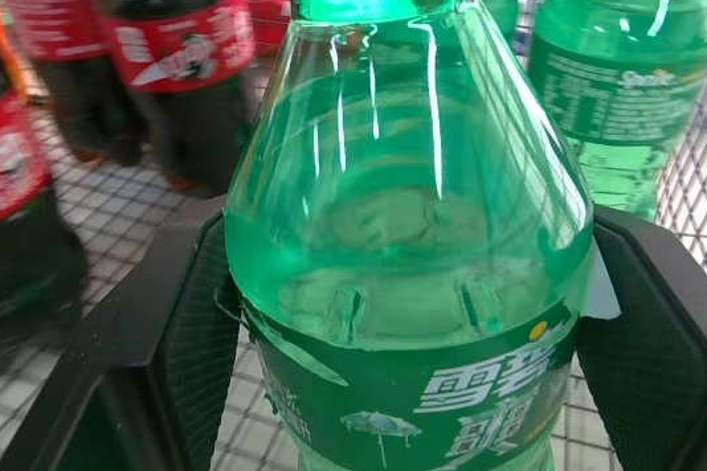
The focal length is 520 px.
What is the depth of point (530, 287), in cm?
6.6
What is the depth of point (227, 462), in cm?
17.2
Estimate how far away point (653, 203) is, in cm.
21.1
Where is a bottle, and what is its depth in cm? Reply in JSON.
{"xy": [388, 355], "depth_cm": 6.6}
